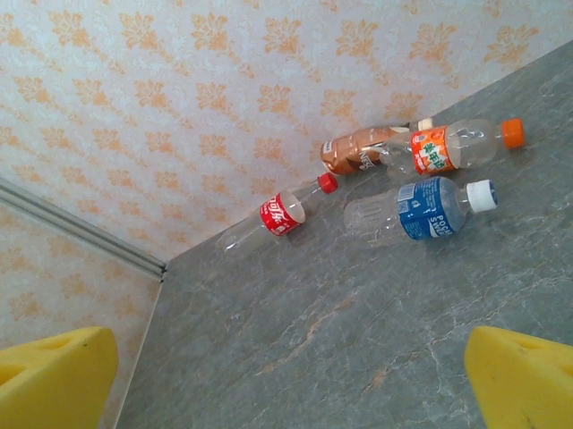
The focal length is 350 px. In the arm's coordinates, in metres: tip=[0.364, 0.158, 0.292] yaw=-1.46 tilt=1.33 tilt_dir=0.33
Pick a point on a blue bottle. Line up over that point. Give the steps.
Blue bottle: at (430, 210)
Going straight down, the gripper lands: below the image
Offset right in the image ≈ 0.001 m
Offset up in the image ≈ 0.212 m
Image right, in the arm's axes = (cos(yaw), sin(yaw)) = (cos(-1.46), sin(-1.46)) = (0.111, -0.994)
Image up, in the arm's axes = (-sin(yaw), cos(yaw)) = (0.994, 0.111)
Move = offset right * image right + offset up * image up = 0.001 * (0.111, -0.994) + 0.212 * (0.994, 0.111) = (0.211, 0.023) m
New position = tip + move = (0.364, 0.158) + (0.211, 0.023) = (0.575, 0.181) m
Length of the move = sqrt(0.211^2 + 0.023^2) = 0.212 m
Already lined up (within 0.02 m)? 0.212 >= 0.02, so no
